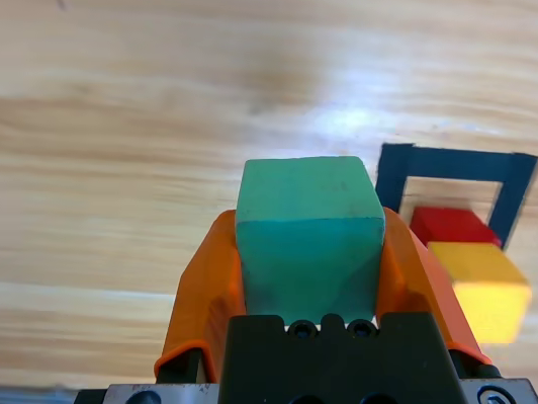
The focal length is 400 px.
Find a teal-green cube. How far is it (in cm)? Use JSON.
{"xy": [309, 220], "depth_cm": 10.7}
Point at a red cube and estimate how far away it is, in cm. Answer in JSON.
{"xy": [454, 225], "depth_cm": 24.5}
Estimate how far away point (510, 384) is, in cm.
6.9
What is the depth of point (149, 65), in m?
0.226
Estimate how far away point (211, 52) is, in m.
0.223
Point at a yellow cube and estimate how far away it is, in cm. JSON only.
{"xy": [491, 289], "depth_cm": 19.7}
